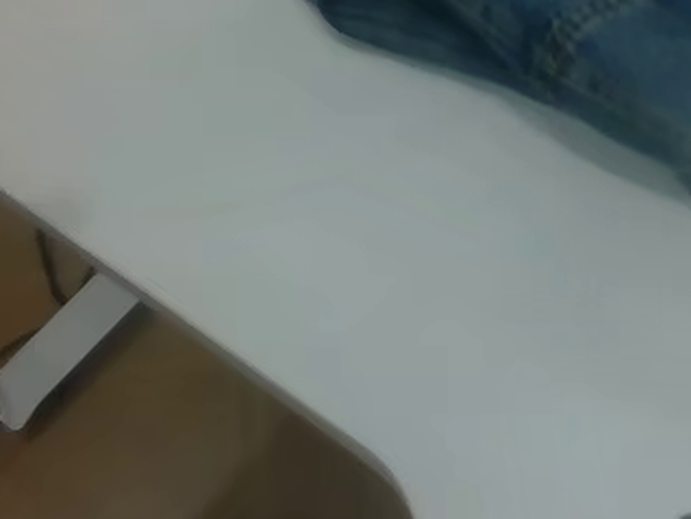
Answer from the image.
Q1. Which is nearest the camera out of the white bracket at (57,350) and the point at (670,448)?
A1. point at (670,448)

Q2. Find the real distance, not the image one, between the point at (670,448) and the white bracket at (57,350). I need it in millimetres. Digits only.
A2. 1149

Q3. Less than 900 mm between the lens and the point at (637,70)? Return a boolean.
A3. true

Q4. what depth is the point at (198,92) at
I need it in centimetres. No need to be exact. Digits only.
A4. 52

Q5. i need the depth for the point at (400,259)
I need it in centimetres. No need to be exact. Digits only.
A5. 47

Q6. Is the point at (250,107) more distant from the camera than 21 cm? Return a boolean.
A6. true

